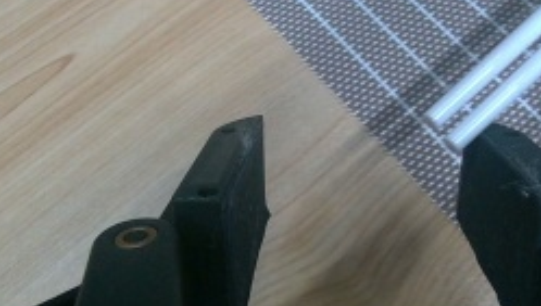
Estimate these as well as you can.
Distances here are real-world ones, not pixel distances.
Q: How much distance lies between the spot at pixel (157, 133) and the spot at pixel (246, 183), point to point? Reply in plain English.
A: Around 5.9cm.
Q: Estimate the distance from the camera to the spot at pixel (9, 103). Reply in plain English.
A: Maybe 15.1cm.
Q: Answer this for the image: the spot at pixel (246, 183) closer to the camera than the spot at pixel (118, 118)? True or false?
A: true
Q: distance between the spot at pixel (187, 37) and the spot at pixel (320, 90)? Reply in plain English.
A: Estimated: 4.5cm.
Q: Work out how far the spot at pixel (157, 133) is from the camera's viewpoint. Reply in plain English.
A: I'd estimate 14.0cm.
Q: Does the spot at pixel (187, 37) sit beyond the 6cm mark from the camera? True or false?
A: true
